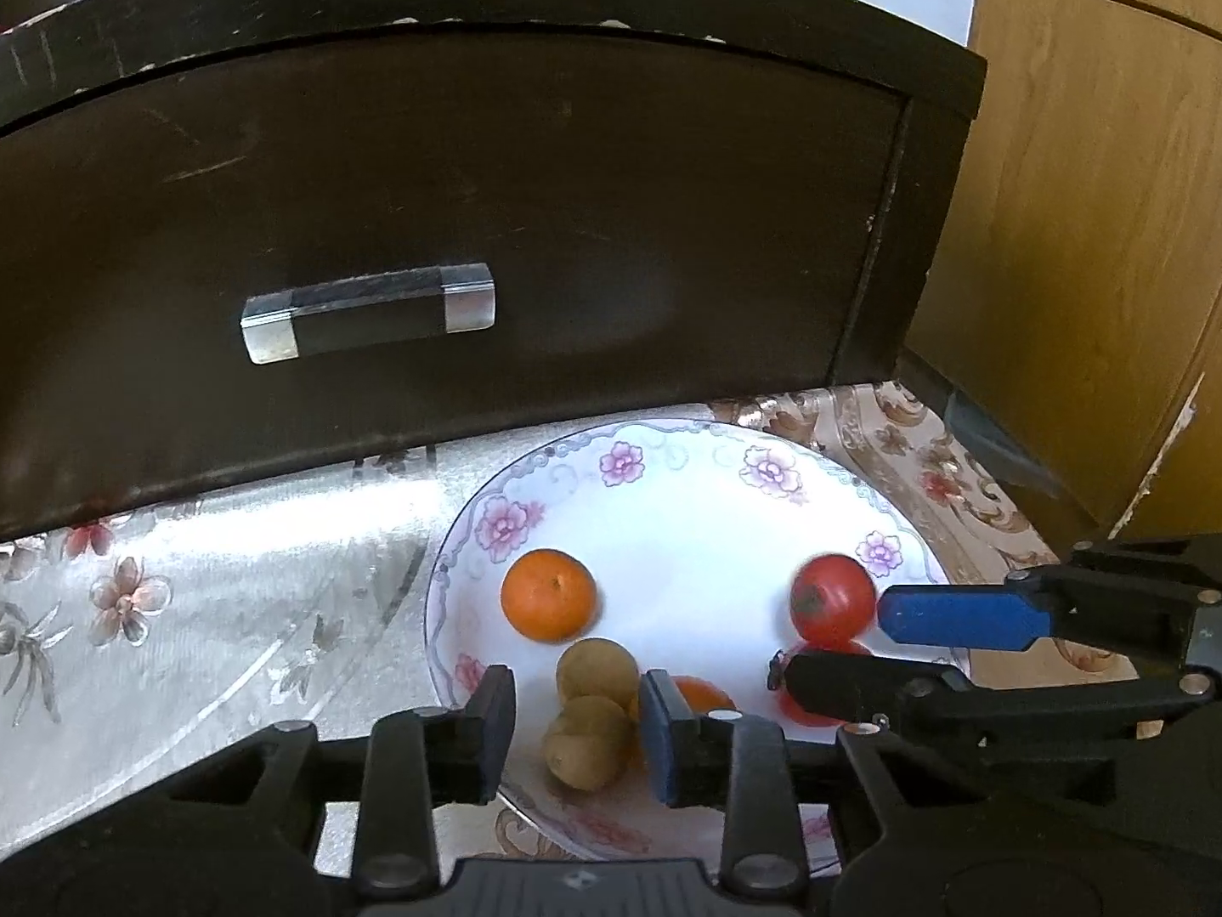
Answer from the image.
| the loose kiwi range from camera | 16.4 cm |
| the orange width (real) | 3.1 cm |
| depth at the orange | 20.1 cm |
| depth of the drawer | 21.0 cm |
